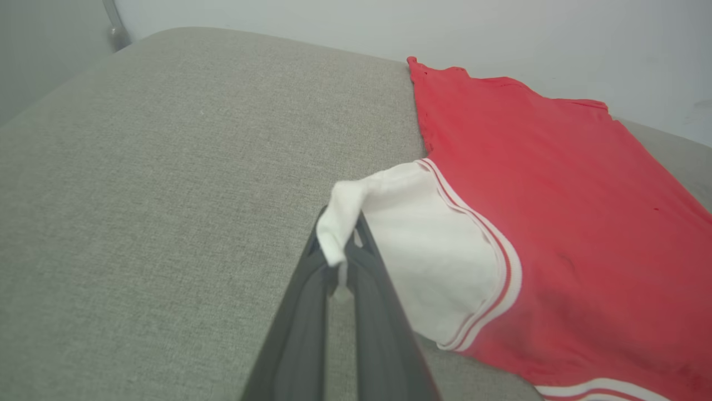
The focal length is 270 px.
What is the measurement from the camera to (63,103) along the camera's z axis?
264 mm

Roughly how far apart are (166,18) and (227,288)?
72.2 cm

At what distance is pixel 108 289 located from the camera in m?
0.165

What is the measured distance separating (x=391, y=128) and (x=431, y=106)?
0.253ft

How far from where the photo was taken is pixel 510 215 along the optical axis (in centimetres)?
22.8

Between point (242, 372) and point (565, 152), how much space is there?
383mm

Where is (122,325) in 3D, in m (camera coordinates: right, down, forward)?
(-0.138, 0.080, 0.156)

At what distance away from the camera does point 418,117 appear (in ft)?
1.029

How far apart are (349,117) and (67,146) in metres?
0.259

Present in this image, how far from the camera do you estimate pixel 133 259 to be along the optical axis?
0.177 metres

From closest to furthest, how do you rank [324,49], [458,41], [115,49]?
[324,49] < [458,41] < [115,49]

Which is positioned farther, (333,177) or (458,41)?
(458,41)

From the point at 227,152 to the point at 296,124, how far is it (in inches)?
2.82

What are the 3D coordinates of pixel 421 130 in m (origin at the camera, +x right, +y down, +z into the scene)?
(0.074, -0.067, 0.294)

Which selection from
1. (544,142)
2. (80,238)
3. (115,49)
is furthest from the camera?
(115,49)

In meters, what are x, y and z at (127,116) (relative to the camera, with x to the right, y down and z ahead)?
(-0.218, -0.073, 0.255)

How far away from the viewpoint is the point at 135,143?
234 mm

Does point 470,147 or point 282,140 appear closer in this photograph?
point 282,140

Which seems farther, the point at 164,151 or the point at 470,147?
the point at 470,147

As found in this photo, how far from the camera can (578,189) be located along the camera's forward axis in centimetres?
27.1

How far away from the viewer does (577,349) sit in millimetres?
171

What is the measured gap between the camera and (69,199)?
19.5 centimetres

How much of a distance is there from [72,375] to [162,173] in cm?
14.1
